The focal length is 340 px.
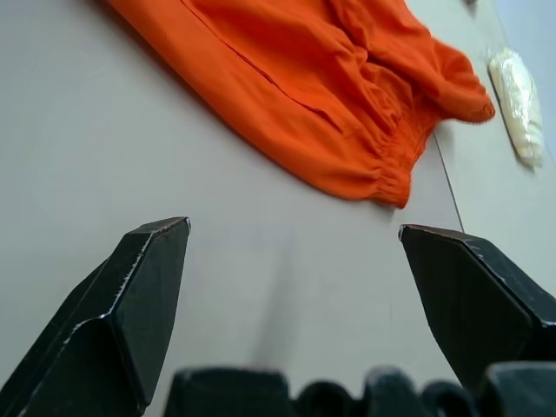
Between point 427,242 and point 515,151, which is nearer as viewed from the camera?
point 427,242

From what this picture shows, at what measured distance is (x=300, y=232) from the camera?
7.52 inches

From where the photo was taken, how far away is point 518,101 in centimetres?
47.4

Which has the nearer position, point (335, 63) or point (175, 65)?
point (175, 65)

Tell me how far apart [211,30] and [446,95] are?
208mm

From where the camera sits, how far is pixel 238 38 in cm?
21.2

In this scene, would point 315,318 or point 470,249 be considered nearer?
point 470,249

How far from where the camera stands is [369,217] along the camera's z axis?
23.7 cm

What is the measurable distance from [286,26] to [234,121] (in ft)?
0.269

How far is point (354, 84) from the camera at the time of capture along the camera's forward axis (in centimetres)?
24.6

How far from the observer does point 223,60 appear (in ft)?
0.624

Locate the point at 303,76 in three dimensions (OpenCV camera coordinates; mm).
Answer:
(19, -92, 236)

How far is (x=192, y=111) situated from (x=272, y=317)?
0.111 meters

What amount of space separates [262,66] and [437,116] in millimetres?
181

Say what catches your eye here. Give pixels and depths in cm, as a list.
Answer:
- waistband (381, 165): 24.6 cm

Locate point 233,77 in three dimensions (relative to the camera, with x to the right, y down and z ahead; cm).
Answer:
(-2.4, -7.3, 19.0)

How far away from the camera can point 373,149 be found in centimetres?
24.3

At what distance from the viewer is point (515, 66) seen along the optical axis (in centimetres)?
49.0
